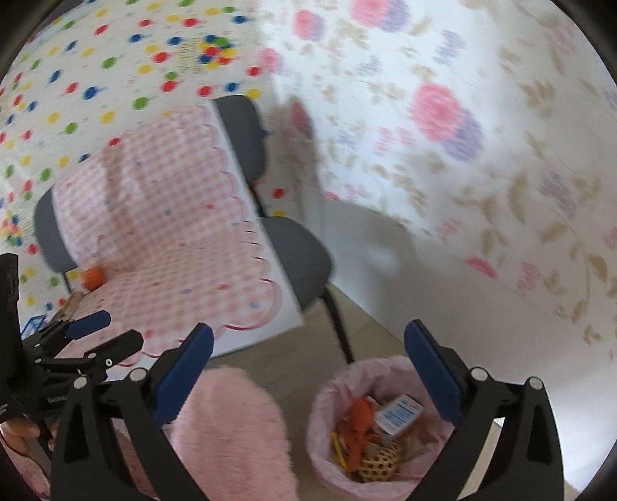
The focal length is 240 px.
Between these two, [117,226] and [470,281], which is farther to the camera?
[117,226]

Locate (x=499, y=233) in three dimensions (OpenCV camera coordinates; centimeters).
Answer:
(32.4, -4.5, 30.4)

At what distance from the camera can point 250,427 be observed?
210mm

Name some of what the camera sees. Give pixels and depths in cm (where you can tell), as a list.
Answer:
- fluffy pink sleeve (231,428): 20.1 cm
- wicker ball (380,463)
- small blue-and-white carton (399,414): 38.2 cm

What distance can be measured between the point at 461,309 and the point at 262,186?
2.538 ft

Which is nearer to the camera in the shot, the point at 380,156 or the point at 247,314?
the point at 247,314

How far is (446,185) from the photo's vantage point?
1.205 ft

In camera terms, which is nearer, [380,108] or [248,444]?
[248,444]

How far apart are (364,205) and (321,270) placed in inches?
12.77

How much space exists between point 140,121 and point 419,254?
0.904 m

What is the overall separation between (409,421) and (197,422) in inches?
15.38

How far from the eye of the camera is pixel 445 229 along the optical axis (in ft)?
1.350

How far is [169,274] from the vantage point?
1.436 ft

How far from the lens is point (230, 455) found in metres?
0.180

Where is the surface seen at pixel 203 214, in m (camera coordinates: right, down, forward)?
(-0.272, -0.119, 0.569)

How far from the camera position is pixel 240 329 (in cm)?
30.3

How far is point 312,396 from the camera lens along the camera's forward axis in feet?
2.115

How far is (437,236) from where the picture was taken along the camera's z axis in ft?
1.433
